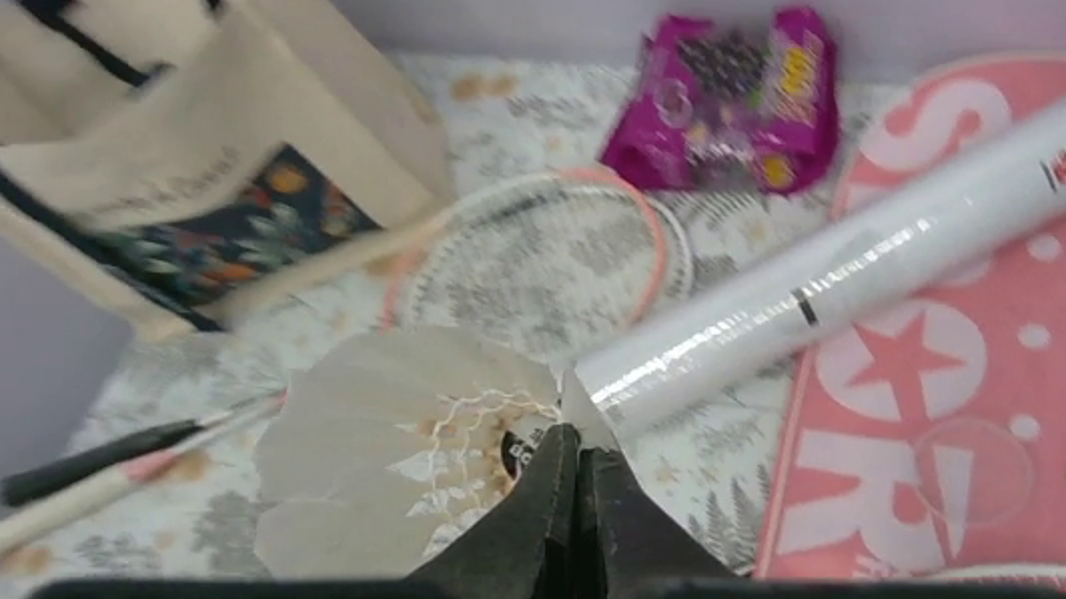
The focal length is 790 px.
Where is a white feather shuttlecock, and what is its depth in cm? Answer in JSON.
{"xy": [383, 457], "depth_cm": 16.4}
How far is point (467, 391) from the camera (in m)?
0.165
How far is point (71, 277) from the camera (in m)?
0.686
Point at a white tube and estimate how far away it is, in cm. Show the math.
Location: (998, 191)
Endpoints: (833, 225), (877, 306)
Span in the image = √((877 − 833)² + (306 − 225)²) = 92 px
Physical span ≈ 5.9 cm
Distance = focal length × physical span ÷ span in the image = 790 × 5.9 ÷ 92 = 50.7 cm
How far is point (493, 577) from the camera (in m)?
0.078
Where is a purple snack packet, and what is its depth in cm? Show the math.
Location: (730, 111)
Endpoints: (630, 101), (834, 101)
Span in the image = 834 − 630 = 204 px
Physical span ≈ 15.3 cm
Distance = focal length × physical span ÷ span in the image = 790 × 15.3 ÷ 204 = 59.2 cm
